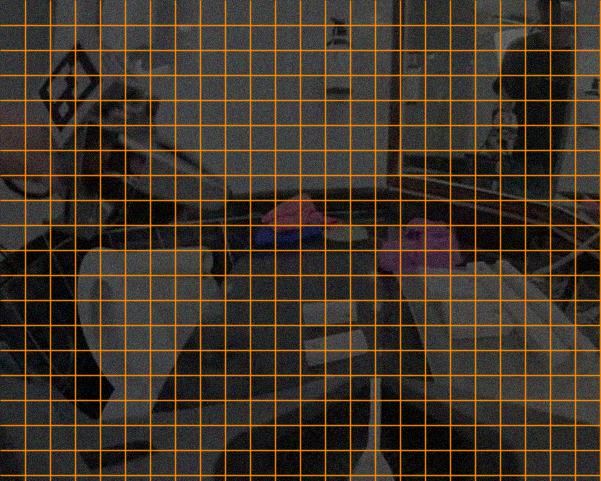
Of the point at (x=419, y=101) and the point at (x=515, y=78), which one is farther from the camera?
the point at (x=419, y=101)

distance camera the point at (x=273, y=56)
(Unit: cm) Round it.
53 centimeters

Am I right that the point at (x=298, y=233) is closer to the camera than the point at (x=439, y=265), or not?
no

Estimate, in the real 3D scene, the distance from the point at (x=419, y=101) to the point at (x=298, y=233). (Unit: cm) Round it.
42 centimeters

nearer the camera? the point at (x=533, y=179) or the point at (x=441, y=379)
the point at (x=441, y=379)

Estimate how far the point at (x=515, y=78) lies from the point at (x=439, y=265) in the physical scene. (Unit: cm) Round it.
38 centimeters

